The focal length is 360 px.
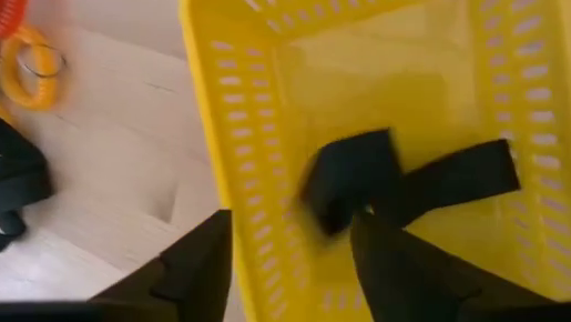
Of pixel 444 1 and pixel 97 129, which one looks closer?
pixel 444 1

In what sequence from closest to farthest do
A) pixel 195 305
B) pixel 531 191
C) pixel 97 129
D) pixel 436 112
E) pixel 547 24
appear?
1. pixel 195 305
2. pixel 547 24
3. pixel 531 191
4. pixel 436 112
5. pixel 97 129

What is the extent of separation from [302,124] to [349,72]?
0.033 metres

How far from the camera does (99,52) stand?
0.692 ft

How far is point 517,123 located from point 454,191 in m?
0.033

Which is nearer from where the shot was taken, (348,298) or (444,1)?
(444,1)

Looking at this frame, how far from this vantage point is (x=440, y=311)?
0.065 m

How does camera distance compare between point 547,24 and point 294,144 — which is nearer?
point 547,24

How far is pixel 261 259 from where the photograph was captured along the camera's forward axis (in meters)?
0.149

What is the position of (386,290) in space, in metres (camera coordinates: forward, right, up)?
(0.085, 0.023, -0.030)

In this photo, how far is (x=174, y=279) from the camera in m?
0.063

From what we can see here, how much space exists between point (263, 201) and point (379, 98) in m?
0.071

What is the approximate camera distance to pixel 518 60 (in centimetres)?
12.7

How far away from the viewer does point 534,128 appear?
0.411 feet

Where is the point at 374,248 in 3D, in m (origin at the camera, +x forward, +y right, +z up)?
(0.090, 0.022, -0.021)

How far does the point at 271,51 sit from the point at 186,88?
54 millimetres

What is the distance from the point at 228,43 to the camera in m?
0.147

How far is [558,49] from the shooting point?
104mm

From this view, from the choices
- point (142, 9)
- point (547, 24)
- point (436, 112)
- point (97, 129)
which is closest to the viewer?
point (547, 24)

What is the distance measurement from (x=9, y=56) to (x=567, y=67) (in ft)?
0.946

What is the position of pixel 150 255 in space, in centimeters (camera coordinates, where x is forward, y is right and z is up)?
(22.2, -8.6, -6.0)

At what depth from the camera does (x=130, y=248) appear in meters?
0.226

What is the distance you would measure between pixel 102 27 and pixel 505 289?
0.229 m
